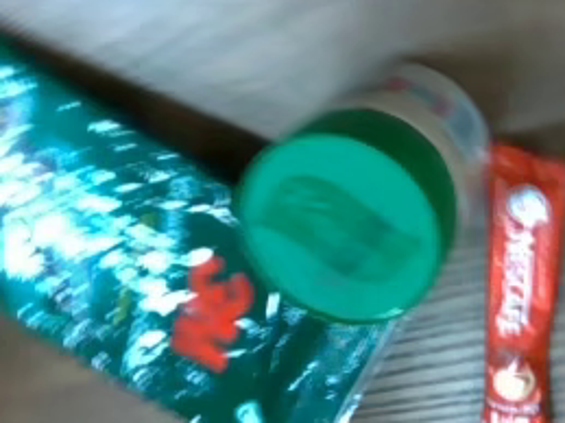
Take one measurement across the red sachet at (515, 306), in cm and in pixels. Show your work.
Actual size ≈ 2.5 cm
Edges: (490, 306), (553, 308)
Size in the image = √((553 − 490)² + (308 − 306)²) = 63 px
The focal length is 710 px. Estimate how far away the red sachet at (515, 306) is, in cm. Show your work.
Distance = focal length × actual size ÷ size in the image = 710 × 2.5 ÷ 63 = 28.2 cm
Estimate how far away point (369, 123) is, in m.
0.208
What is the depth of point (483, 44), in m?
0.256
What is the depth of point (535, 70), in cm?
25.4
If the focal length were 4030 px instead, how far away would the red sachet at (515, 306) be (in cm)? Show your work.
Distance = focal length × actual size ÷ size in the image = 4030 × 2.5 ÷ 63 = 159.9 cm
